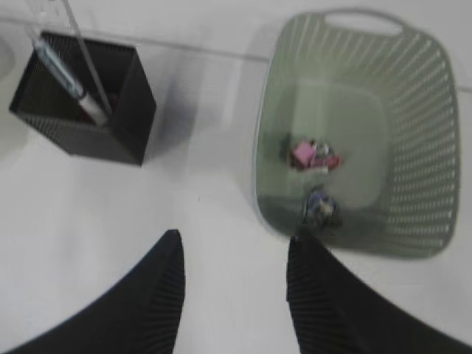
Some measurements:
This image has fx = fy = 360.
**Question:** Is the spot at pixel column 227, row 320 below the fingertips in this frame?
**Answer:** yes

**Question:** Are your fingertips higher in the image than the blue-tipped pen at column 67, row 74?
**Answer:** no

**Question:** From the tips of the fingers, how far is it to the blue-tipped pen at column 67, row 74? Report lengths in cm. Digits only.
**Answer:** 22.4

